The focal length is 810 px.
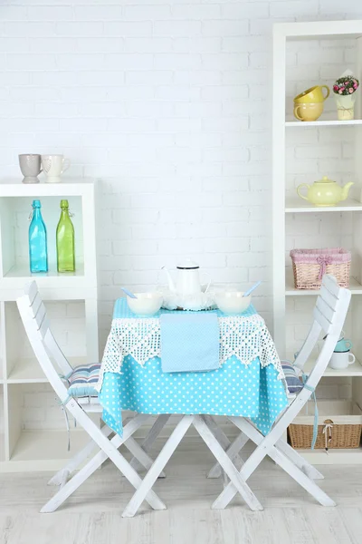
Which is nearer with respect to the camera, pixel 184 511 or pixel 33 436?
pixel 184 511

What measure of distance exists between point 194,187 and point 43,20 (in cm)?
110

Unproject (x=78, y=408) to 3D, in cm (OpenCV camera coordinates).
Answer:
(-43, 57, 338)

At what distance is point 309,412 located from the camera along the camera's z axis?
4305 millimetres

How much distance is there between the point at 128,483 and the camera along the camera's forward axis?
374 cm

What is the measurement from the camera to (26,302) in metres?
3.31

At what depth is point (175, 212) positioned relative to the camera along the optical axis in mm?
4133

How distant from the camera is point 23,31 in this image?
3971mm

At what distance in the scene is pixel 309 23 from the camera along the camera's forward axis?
365cm

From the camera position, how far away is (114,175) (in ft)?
13.4

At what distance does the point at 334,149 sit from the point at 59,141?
4.57 ft

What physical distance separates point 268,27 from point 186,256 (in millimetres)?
1208

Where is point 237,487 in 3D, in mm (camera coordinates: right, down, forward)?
(239, 908, 3404)

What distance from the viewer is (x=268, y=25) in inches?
157

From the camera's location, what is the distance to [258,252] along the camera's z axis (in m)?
4.17

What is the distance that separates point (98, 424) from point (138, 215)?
1.07 m

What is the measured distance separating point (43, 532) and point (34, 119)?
198cm

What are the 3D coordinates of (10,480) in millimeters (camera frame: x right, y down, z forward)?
(-804, 983, 3801)

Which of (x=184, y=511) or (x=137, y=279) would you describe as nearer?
(x=184, y=511)

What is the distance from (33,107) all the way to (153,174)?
0.68 metres
